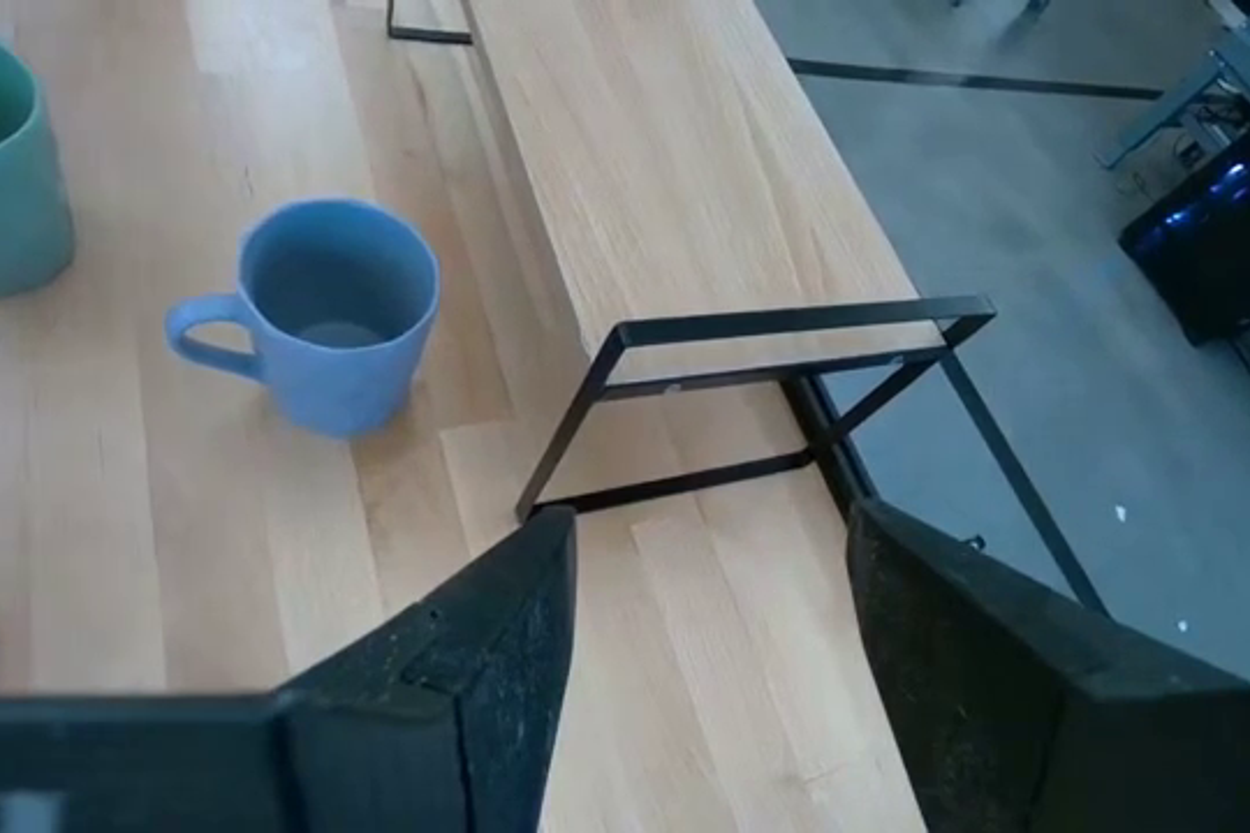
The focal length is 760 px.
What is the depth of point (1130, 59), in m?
3.584
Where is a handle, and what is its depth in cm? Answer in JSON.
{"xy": [214, 308], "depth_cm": 32.3}
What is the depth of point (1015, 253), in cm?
242.1
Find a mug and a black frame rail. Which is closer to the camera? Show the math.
Mug: at (332, 301), depth ~ 40.5 cm
Black frame rail: at (964, 311), depth ~ 35.9 cm
Comparison: 35.9 < 40.5
Closer: black frame rail
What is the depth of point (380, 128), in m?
0.518
